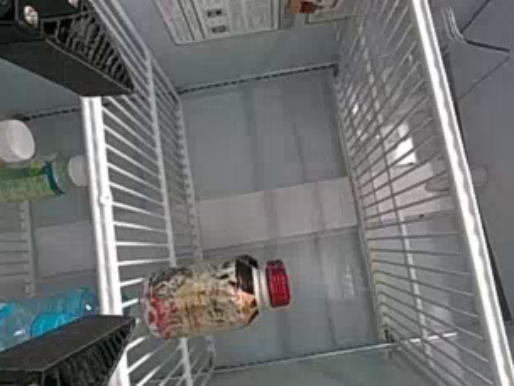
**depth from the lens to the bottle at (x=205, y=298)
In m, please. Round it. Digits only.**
0.32

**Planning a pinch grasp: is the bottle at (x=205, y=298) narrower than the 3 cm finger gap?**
No

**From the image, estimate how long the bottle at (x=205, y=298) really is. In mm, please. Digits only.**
131

